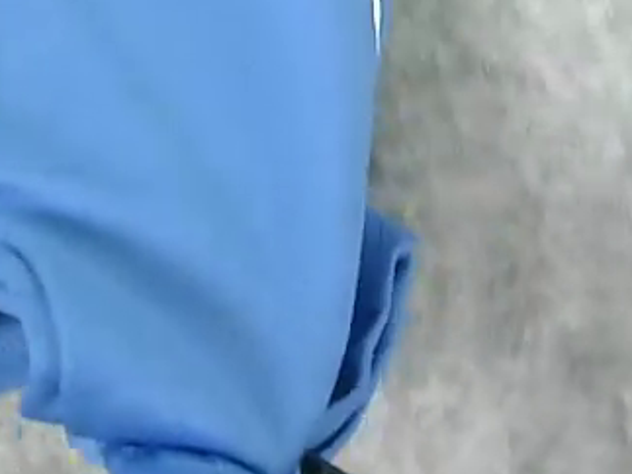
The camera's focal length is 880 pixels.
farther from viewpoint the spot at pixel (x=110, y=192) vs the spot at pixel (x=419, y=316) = spot at pixel (x=419, y=316)
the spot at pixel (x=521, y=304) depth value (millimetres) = 251
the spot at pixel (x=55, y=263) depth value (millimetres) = 115
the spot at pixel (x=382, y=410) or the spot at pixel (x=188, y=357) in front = spot at pixel (x=188, y=357)
